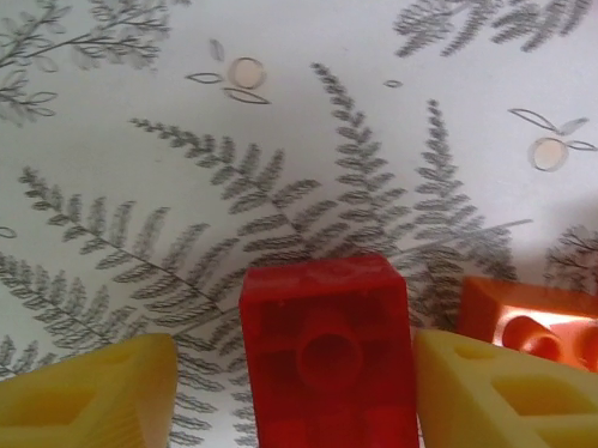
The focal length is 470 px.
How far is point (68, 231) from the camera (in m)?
0.110
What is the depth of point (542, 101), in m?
0.109
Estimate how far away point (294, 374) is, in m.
0.089
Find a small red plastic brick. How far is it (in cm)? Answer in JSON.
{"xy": [328, 353], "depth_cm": 9.0}
